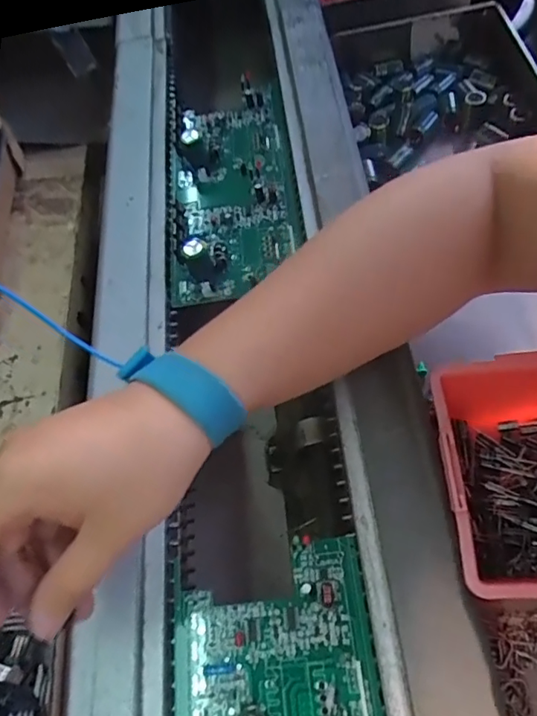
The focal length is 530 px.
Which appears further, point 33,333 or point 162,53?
point 162,53

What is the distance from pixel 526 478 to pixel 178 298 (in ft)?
0.802

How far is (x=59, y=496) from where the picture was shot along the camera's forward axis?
0.192 m

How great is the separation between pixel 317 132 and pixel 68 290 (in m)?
0.221

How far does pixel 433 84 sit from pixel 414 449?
0.357 m

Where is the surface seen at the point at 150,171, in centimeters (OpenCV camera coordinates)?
(-9.3, -14.6, 41.9)

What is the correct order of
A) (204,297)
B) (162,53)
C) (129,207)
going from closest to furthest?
(204,297), (129,207), (162,53)

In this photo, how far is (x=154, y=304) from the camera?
35.8 centimetres

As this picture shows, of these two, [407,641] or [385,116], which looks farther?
[385,116]

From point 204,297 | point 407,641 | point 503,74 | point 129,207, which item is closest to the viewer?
point 407,641

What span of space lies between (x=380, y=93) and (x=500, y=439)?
0.323 meters

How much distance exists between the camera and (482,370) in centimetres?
29.1

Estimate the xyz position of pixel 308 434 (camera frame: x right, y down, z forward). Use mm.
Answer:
(27, 51, 359)

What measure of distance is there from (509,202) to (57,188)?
0.366 m

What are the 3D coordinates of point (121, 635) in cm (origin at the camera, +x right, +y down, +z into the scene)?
(-7.0, 13.2, 25.4)

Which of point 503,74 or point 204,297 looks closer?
point 204,297

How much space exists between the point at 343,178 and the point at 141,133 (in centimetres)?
17.7

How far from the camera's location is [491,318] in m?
0.388

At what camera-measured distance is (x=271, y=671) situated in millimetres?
250

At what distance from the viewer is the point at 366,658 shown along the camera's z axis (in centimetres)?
24.7

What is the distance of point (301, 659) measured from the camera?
0.823 ft

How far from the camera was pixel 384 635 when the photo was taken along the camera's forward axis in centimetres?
24.5

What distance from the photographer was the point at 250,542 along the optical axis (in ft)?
1.248
